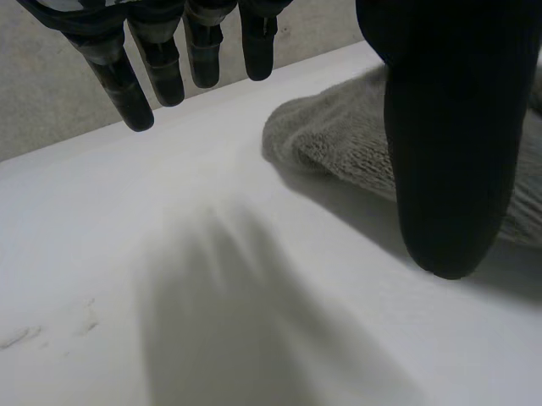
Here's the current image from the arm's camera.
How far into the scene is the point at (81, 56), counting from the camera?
63.2 centimeters
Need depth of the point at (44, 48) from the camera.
60.5 centimeters
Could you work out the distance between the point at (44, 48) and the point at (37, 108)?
11.2 centimeters
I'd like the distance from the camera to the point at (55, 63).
62.1 centimeters
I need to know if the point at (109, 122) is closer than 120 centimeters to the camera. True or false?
true
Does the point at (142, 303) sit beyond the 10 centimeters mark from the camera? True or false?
true
